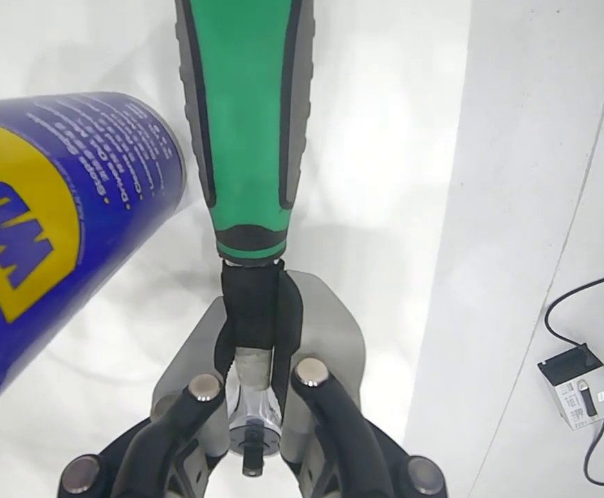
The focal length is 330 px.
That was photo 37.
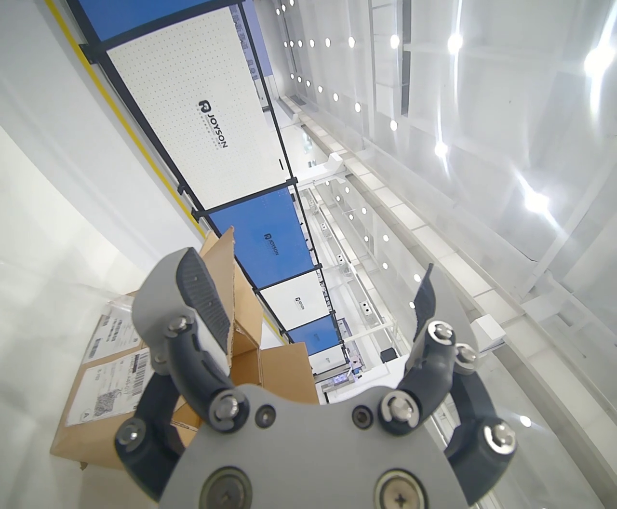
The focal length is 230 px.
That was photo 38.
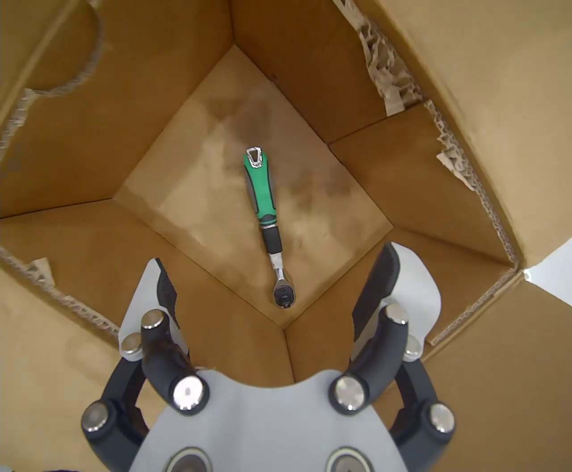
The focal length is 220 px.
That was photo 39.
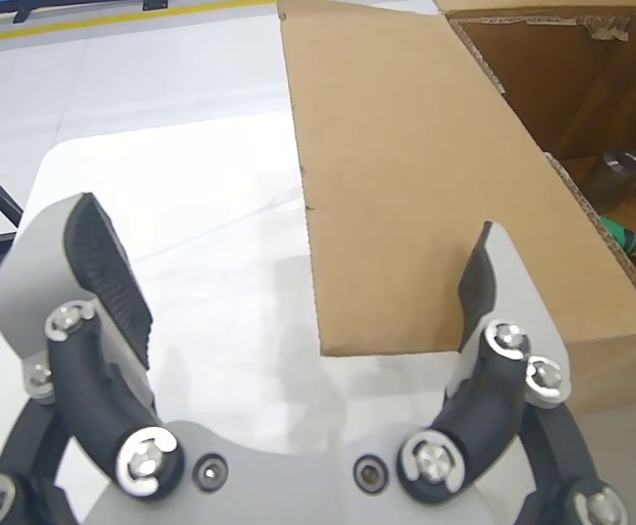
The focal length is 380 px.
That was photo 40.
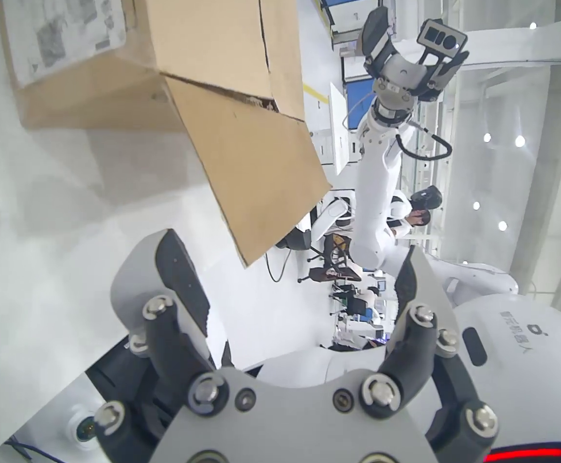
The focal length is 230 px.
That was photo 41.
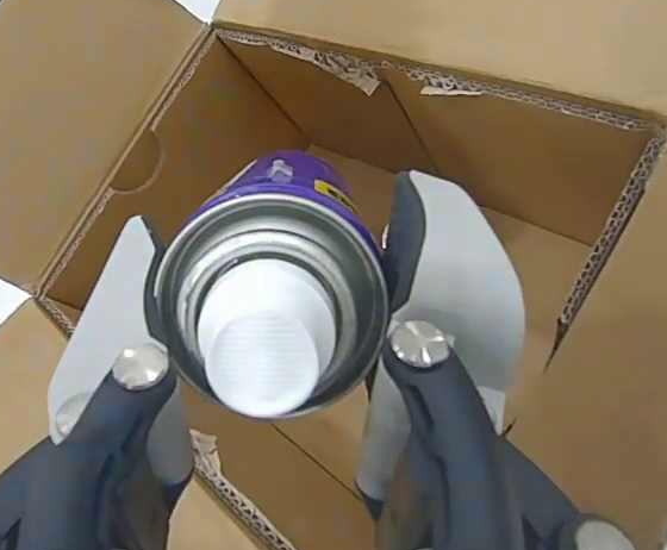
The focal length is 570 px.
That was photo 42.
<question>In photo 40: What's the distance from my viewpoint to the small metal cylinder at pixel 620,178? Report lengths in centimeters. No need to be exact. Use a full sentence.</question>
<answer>The small metal cylinder at pixel 620,178 has a depth from the camera of 32 cm.</answer>
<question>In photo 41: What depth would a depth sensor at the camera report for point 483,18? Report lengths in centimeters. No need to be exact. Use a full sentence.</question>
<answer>From the lens, point 483,18 is about 379 cm away.</answer>
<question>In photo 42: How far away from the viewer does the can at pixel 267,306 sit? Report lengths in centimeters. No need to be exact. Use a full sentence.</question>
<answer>Looking through the camera, the can at pixel 267,306 is about 9 cm away.</answer>
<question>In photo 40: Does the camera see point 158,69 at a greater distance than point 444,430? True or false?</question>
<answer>True</answer>
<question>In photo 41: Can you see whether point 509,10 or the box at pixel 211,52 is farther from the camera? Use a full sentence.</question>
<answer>Between point 509,10 and the box at pixel 211,52, the object deeper in the scene is point 509,10.</answer>
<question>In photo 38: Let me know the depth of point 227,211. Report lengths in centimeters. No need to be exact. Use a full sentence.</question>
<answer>As far as I can tell, point 227,211 is 264 cm from the camera.</answer>
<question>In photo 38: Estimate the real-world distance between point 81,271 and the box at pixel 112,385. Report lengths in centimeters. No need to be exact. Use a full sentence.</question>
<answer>From point 81,271 to the box at pixel 112,385 it is 23 cm.</answer>
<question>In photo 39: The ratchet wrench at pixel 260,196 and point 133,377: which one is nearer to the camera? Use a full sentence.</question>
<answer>The ratchet wrench at pixel 260,196 and point 133,377 differ in depth, and the closer of them is point 133,377.</answer>
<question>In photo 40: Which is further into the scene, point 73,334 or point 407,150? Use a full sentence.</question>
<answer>Looking at point 73,334 and point 407,150, the one further back is point 407,150.</answer>
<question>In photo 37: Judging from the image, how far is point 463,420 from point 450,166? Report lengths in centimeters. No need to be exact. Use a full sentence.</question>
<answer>The estimated distance from point 450,166 to point 463,420 is 109 cm.</answer>
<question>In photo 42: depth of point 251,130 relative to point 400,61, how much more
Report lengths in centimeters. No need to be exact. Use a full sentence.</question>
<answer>Measured from the camera, point 251,130 sits behind point 400,61 by 16 cm.</answer>
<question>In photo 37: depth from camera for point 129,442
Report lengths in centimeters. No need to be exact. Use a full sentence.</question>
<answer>The camera sees point 129,442 at a depth of 7 cm.</answer>
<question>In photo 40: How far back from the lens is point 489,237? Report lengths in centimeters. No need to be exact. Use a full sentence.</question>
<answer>The distance from the camera to point 489,237 comes out to 11 cm.</answer>
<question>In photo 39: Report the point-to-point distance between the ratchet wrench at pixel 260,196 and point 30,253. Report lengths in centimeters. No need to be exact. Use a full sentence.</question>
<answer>The distance from the ratchet wrench at pixel 260,196 to point 30,253 is 19 cm.</answer>
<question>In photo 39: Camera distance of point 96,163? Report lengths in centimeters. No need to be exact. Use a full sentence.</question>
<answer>Along the camera's viewing axis, point 96,163 is 18 cm out.</answer>
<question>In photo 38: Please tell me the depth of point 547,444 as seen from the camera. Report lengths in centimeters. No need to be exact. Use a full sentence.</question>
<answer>Along the camera's viewing axis, point 547,444 is 364 cm out.</answer>
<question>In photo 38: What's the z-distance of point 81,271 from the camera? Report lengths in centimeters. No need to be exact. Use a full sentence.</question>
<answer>The distance from the camera to point 81,271 comes out to 36 cm.</answer>
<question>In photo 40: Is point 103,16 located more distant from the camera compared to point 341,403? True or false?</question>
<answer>True</answer>
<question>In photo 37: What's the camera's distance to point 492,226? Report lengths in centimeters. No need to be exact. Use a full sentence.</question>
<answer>Point 492,226 lies at roughly 75 cm from the camera.</answer>
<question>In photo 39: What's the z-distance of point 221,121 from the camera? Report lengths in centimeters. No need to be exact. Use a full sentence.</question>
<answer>The camera is separated from point 221,121 by 24 cm.</answer>
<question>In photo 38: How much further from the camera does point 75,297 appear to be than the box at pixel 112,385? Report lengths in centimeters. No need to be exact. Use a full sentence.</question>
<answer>The difference in camera distance, point 75,297 minus the box at pixel 112,385, is 9 cm.</answer>
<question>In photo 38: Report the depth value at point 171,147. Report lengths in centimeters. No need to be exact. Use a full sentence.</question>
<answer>The distance between the lens and point 171,147 is 205 cm.</answer>
